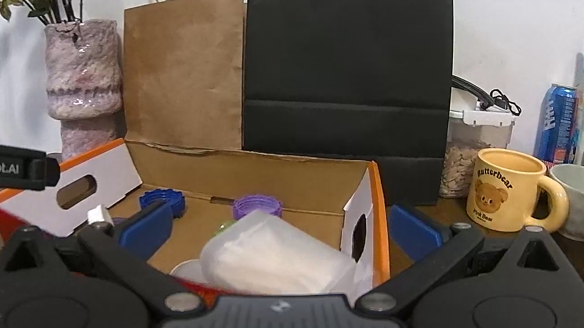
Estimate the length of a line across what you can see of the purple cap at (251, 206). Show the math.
True size ≈ 5.4 cm
Endpoints: (232, 208), (281, 204)
Size in the image = sqrt((281 - 232)^2 + (208 - 204)^2) = 49 px
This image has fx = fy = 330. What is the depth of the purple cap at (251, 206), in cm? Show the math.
Depth = focal length * true size / size in the image = 330 * 5.4 / 49 = 36.4 cm
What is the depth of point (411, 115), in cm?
38.4
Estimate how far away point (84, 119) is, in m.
0.451
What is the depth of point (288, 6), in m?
0.381
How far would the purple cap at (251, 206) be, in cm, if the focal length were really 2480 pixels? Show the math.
Depth = focal length * true size / size in the image = 2480 * 5.4 / 49 = 273.3 cm
